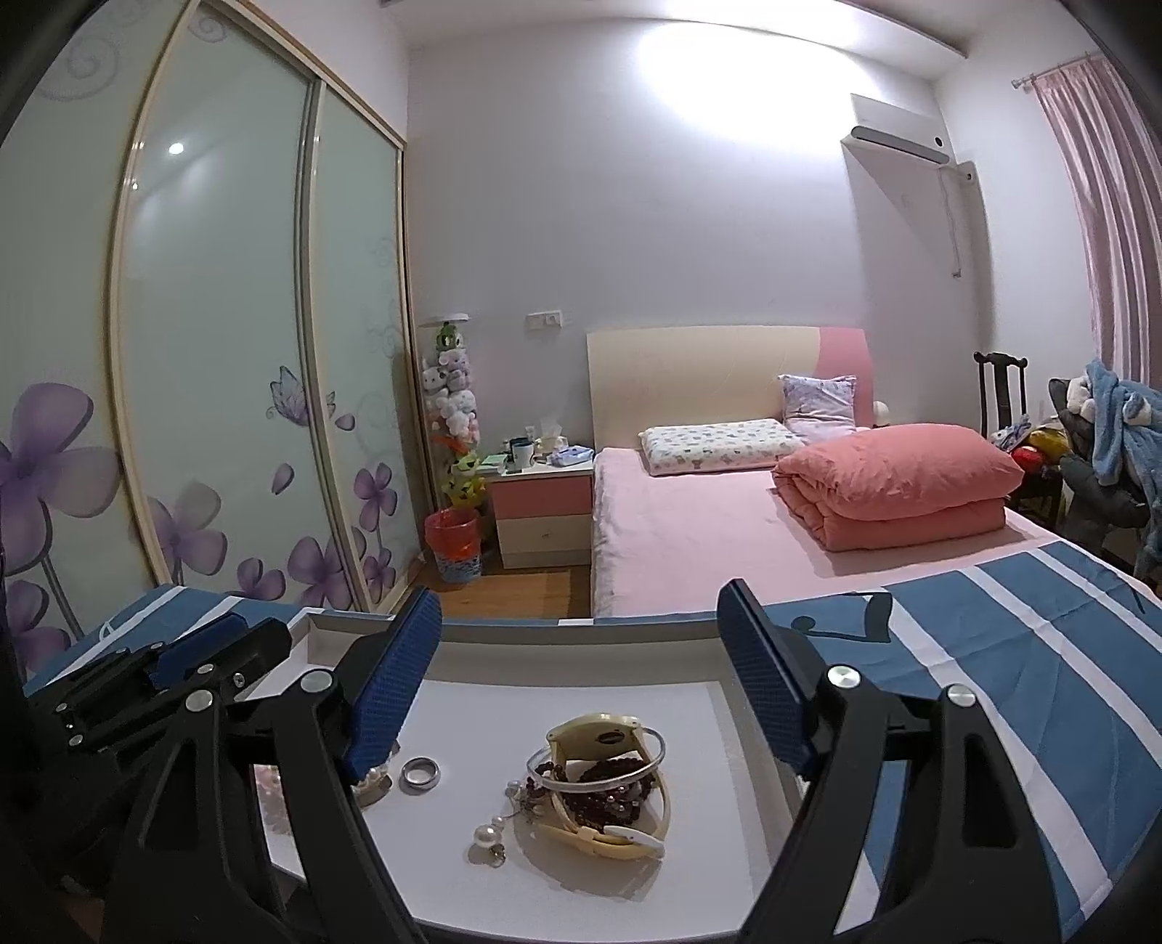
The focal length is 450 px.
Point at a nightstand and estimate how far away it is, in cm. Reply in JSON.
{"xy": [542, 506], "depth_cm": 193.6}
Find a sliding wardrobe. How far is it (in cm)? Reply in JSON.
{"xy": [208, 394], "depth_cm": 84.8}
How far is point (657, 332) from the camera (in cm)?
202.9
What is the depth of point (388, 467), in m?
1.861
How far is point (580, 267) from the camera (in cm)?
202.8
